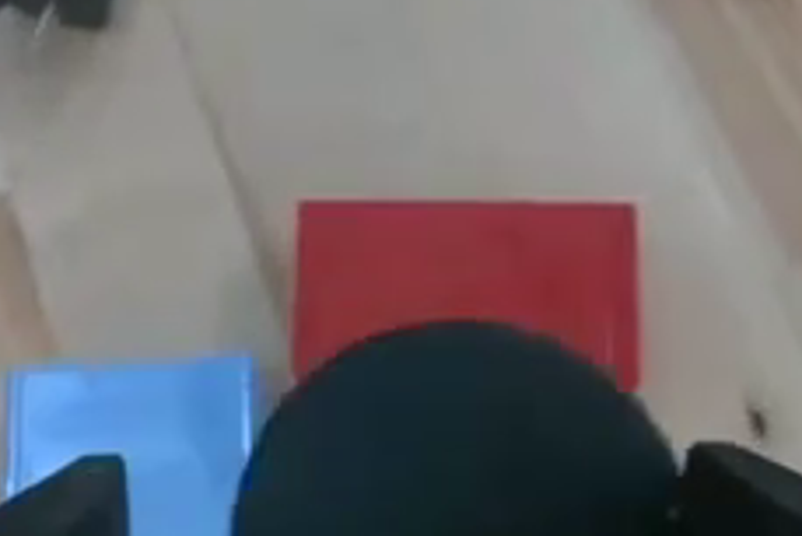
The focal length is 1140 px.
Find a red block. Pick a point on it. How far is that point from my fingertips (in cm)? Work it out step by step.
Where the fingertips would meet: pixel (421, 503), depth ~ 11.0 cm
Red block: pixel (523, 264), depth ~ 20.5 cm
Forward = object depth - fingertip depth = 20.5 - 11.0 = 9.5 cm
Right of the fingertips ~ 2.7 cm
Down from the fingertips ~ -2.6 cm
Total distance = sqrt(forward**2 + right**2 + down**2) = sqrt(9.5**2 + 2.7**2 + (-2.6)**2) = 10.2 cm
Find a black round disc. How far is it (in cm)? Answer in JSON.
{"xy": [460, 502], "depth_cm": 11.1}
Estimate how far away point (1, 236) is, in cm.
23.2
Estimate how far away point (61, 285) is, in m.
0.23
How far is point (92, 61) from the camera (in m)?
0.24
